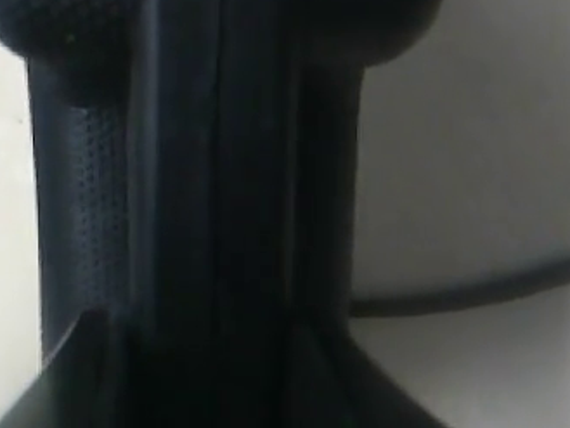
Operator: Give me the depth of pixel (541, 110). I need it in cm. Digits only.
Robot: 27
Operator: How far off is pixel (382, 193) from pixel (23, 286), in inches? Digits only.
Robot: 8
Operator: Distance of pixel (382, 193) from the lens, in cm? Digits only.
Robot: 30
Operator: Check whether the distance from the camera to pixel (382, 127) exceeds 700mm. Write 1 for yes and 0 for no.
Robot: 0
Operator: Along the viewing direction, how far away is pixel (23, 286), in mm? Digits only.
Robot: 401
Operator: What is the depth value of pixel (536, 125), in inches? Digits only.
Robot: 11
